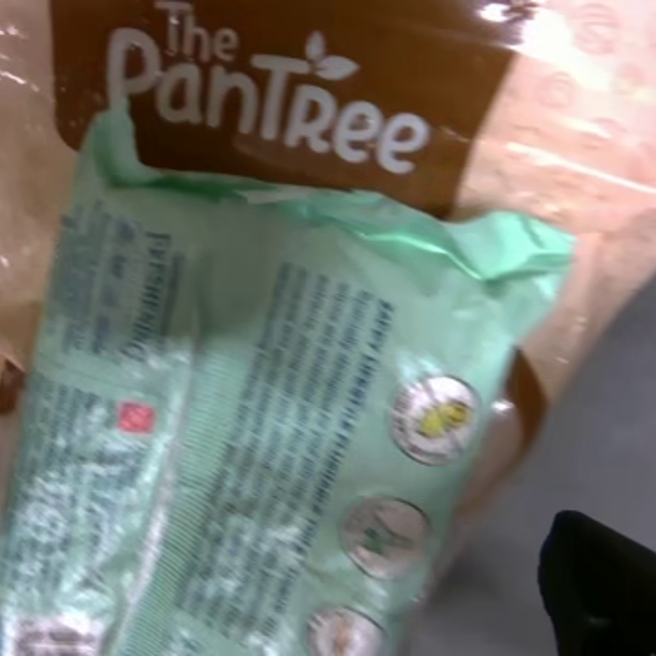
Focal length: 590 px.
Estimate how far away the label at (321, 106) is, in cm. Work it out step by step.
Real span ≈ 7.0 cm
Endpoints: (57, 106), (489, 106)
Span in pixels = 489 − 57 = 432 px
Distance = focal length × real span / span in pixels = 590 × 7.0 / 432 = 9.6 cm
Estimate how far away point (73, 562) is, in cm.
10.3
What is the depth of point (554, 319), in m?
0.10
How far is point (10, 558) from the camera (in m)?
0.11
